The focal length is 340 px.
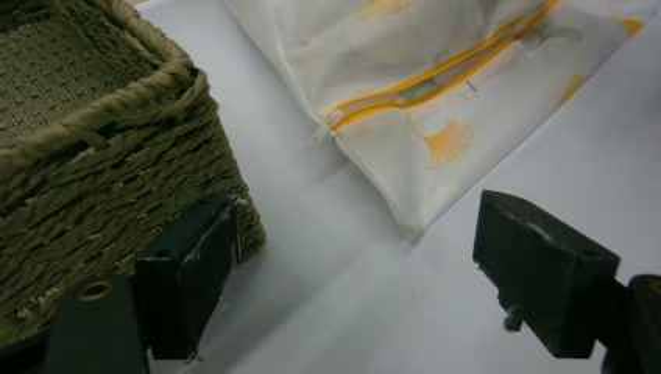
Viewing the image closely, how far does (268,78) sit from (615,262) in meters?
0.270

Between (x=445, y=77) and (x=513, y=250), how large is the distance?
22.8 centimetres

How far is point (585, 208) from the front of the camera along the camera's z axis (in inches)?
8.27

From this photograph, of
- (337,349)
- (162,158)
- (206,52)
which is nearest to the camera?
(162,158)

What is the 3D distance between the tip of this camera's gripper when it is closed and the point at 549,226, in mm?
55

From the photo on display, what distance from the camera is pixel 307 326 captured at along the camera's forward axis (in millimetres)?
167

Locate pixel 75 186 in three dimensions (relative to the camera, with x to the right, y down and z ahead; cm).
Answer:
(-7.2, 0.0, 9.5)

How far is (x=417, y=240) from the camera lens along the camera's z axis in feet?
0.642

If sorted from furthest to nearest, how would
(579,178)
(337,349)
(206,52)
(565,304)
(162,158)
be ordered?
(206,52) → (579,178) → (337,349) → (162,158) → (565,304)

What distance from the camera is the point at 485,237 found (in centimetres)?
9.2

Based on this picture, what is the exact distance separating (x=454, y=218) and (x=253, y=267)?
4.78 inches

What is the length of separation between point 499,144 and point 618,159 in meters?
0.081

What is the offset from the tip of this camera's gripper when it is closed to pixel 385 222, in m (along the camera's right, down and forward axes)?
(0.023, 0.013, 0.089)

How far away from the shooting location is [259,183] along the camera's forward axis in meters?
0.221

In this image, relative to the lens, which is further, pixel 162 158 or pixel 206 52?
pixel 206 52

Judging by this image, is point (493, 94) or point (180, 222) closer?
point (180, 222)

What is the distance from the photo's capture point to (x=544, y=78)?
284 millimetres

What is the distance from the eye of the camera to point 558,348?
68 mm

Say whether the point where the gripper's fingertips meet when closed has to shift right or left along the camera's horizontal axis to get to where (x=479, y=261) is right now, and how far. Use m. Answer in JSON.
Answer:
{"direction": "right", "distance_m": 0.033}

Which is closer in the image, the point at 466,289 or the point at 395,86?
the point at 466,289

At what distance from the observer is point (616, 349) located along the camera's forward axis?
6.2cm

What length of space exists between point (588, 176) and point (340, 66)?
0.182m

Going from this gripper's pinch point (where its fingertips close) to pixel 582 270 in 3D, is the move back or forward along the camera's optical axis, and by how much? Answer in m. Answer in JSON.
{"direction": "back", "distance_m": 0.050}

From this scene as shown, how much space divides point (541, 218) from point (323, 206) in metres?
0.142

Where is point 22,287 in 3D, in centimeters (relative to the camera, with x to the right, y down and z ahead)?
(-9.4, 3.1, 10.3)

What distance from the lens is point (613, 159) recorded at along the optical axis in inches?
9.21

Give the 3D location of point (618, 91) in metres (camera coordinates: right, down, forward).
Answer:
(0.239, -0.080, 0.279)
